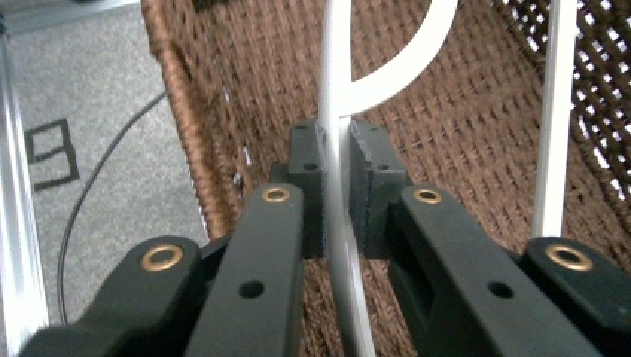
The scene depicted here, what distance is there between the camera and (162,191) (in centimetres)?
97.5

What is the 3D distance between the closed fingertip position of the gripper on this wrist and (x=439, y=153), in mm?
154

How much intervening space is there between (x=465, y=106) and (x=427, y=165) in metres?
0.060

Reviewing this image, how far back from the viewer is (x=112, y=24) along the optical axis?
3.723ft

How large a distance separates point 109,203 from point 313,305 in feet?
3.174

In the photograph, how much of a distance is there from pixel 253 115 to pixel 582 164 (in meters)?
0.247

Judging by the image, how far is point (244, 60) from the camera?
0.251 meters

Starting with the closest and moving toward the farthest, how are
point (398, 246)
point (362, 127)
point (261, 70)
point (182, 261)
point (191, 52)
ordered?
point (182, 261) → point (398, 246) → point (362, 127) → point (191, 52) → point (261, 70)

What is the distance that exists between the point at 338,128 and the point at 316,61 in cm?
16.1

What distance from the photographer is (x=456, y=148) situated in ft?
0.781

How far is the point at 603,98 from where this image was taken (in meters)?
0.221

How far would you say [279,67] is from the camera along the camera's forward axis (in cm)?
25.0

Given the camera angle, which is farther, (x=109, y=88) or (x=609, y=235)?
(x=109, y=88)

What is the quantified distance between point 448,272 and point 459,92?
0.230m

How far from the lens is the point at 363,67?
0.830ft

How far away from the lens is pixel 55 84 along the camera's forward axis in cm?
105.3

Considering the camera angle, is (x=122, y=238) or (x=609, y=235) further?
(x=122, y=238)

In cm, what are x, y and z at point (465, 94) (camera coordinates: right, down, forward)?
(11.7, -6.6, 25.1)

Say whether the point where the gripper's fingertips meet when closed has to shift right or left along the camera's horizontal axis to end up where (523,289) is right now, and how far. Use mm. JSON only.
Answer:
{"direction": "right", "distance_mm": 30}

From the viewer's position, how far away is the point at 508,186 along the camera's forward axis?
0.231 meters

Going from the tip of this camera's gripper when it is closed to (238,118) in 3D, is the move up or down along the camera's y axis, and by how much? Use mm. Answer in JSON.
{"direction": "up", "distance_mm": 40}

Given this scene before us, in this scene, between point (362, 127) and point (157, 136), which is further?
point (157, 136)

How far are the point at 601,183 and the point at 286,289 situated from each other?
0.916 ft

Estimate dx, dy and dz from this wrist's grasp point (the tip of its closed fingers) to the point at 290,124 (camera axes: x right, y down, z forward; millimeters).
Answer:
(-23, -35, 129)

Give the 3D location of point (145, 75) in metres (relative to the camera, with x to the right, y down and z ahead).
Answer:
(-0.576, -0.350, 1.084)

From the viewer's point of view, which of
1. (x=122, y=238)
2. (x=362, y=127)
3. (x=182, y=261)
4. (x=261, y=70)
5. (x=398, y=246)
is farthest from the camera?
(x=122, y=238)

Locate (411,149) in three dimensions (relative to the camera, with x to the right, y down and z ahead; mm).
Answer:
(70, -21, 235)
